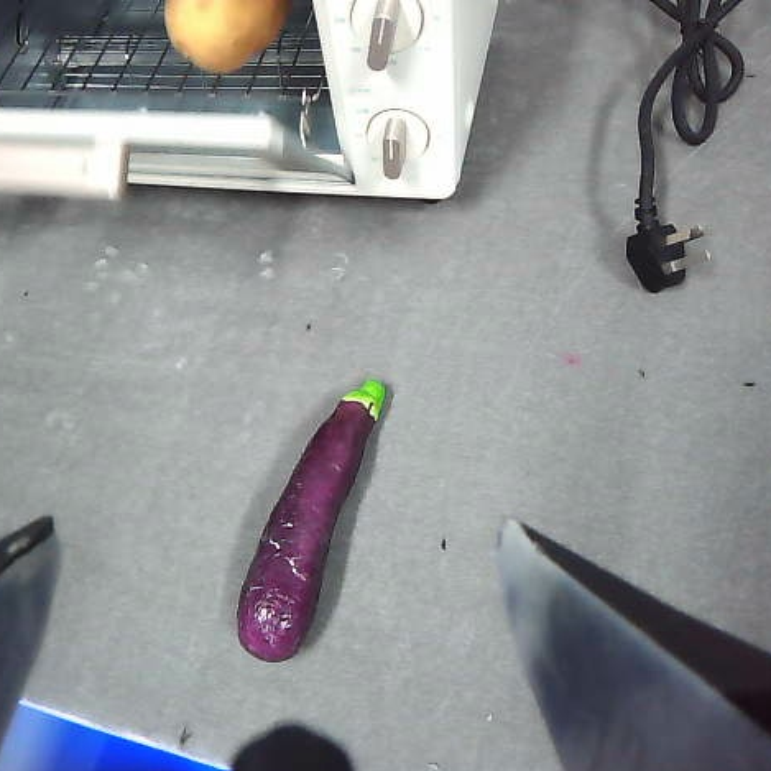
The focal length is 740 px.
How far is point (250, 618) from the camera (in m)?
0.356
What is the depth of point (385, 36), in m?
0.362
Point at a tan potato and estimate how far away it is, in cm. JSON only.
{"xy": [217, 33], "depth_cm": 38.5}
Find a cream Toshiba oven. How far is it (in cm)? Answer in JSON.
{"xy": [63, 97], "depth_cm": 57.6}
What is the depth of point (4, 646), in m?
0.108
